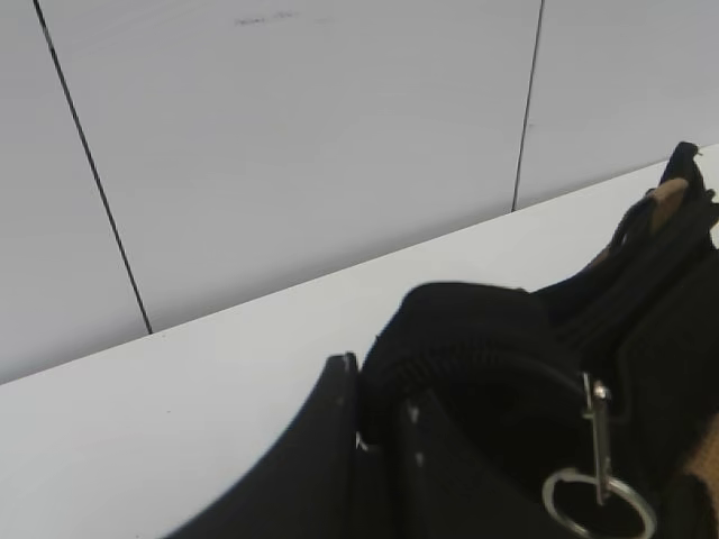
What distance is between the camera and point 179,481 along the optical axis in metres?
0.35

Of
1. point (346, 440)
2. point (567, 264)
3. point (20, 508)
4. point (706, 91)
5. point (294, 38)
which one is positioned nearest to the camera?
point (346, 440)

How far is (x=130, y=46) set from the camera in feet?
1.19

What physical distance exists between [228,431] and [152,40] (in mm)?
264

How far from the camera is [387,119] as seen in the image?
47.2 centimetres

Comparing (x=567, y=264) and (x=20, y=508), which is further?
(x=567, y=264)

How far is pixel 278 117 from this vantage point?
1.406 ft

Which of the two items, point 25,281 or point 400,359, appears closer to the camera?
point 400,359

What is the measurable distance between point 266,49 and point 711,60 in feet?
1.60

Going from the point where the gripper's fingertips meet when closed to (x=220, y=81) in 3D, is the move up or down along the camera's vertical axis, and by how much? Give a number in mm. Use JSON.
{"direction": "up", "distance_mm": 156}

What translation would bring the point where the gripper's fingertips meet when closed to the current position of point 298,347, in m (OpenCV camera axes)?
(-0.051, 0.040, 0.313)

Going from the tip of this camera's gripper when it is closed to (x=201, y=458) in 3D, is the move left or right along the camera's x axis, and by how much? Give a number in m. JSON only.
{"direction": "left", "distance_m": 0.104}

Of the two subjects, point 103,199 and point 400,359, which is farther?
point 103,199

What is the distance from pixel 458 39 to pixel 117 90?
0.27 meters

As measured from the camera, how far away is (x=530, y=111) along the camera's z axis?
531mm

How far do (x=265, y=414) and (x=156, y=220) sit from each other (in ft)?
0.56

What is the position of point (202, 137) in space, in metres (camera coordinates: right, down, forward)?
(-0.116, -0.084, 0.411)

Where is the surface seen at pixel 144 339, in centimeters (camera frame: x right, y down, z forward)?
(-17.4, 7.2, 45.0)

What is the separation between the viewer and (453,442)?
84mm

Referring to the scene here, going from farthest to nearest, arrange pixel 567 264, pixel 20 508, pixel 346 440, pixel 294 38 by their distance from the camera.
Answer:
pixel 567 264 > pixel 294 38 > pixel 20 508 > pixel 346 440

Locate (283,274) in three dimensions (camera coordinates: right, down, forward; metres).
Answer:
(-0.070, 0.022, 0.510)

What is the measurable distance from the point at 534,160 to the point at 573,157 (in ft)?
0.17

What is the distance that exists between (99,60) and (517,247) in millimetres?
376

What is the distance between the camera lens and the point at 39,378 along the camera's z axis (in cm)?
42.2

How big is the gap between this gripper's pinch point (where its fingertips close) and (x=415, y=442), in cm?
3.7

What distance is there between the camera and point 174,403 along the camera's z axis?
396 mm

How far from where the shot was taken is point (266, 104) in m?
0.42
